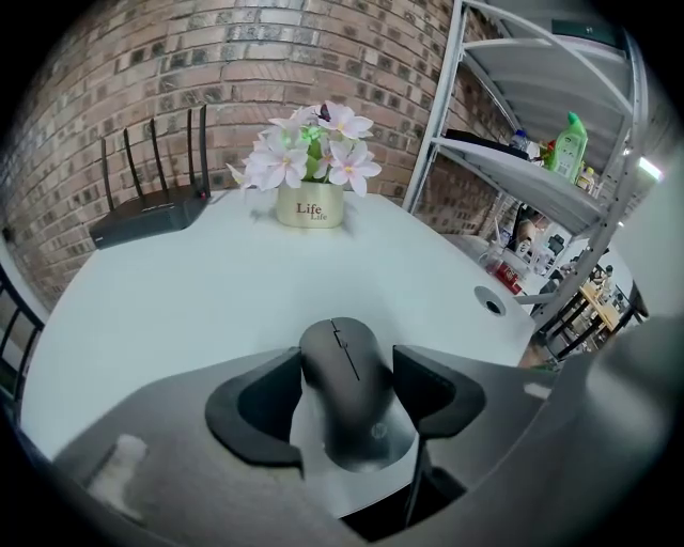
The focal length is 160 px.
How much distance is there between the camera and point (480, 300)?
20.6 centimetres

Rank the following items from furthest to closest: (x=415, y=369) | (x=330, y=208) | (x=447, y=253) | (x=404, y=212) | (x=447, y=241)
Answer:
(x=404, y=212) > (x=447, y=241) > (x=447, y=253) > (x=330, y=208) > (x=415, y=369)

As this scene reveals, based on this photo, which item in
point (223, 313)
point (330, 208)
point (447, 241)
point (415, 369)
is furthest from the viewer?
point (447, 241)

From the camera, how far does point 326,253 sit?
0.749 ft

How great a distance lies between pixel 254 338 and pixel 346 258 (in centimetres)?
15.3

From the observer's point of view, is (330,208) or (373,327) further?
(330,208)

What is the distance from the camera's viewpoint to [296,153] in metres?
0.149

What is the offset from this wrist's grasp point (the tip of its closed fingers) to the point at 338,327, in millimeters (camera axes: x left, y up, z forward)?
(14, 6, 14)

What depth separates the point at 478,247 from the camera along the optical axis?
853 mm

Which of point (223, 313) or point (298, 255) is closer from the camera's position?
point (223, 313)

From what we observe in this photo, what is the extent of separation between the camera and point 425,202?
0.707 meters

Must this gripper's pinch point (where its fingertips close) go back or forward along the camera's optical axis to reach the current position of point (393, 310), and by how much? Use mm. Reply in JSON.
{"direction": "forward", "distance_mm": 60}

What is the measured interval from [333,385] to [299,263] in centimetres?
14.6

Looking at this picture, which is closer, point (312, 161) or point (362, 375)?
point (362, 375)

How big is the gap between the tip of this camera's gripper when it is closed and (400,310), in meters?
0.081

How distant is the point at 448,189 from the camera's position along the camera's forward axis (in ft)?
2.300

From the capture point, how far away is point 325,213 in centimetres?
26.3

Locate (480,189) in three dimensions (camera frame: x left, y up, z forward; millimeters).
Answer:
(-852, 499, 786)

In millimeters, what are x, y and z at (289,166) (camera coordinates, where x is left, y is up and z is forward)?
(67, 120, 166)

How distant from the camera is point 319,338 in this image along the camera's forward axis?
11.8cm

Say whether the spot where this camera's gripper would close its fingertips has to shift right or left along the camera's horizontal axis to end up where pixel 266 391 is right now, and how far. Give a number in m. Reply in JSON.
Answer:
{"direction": "left", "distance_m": 0.049}

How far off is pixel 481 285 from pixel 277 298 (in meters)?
0.325

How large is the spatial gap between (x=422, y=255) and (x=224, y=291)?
299 mm

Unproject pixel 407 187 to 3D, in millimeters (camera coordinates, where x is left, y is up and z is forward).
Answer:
(-262, 343, 619)

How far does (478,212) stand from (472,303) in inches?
44.63

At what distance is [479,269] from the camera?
286 millimetres

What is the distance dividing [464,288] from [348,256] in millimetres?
191
